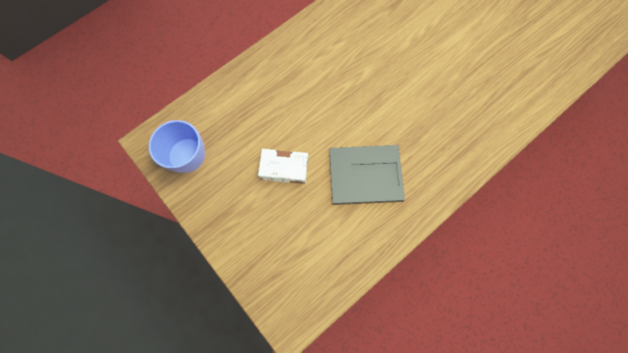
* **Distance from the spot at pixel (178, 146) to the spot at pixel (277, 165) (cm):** 23.5
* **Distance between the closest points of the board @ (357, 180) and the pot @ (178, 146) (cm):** 26.8
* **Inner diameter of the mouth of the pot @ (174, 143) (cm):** 9.7
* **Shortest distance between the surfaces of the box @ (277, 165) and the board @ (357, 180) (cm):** 4.7
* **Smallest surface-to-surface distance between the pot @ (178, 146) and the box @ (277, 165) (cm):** 12.2
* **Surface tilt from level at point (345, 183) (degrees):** 0
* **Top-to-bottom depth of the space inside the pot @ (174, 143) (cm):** 7.1
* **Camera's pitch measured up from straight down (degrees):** 16
